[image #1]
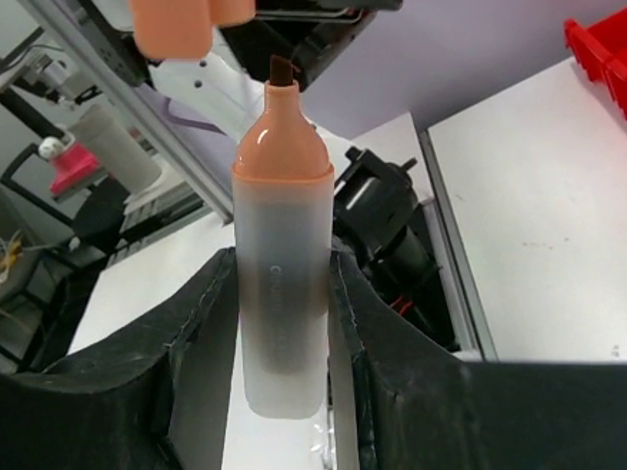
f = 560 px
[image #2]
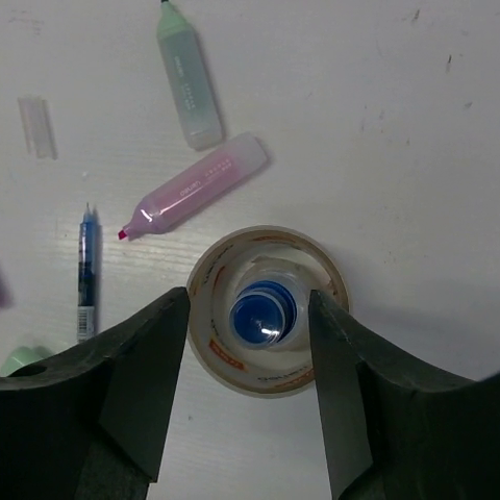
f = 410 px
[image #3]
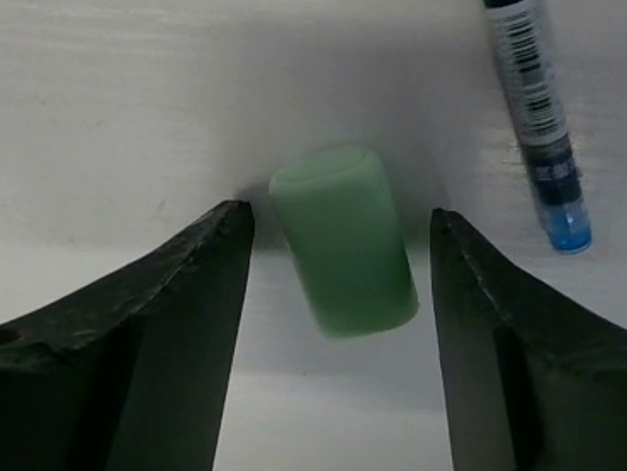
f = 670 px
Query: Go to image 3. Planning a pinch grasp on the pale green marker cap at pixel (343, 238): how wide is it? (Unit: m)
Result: 0.02 meters
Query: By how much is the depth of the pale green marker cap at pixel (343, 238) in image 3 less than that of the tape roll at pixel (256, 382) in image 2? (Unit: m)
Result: 0.08 meters
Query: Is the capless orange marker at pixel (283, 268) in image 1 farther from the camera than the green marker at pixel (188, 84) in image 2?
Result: no
